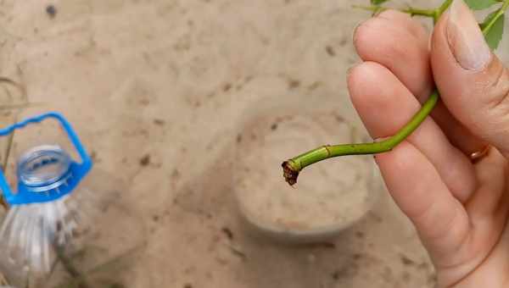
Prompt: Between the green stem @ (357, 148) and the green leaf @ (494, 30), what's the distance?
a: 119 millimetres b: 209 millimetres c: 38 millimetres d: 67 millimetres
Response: d

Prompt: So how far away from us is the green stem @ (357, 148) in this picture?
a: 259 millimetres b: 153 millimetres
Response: a

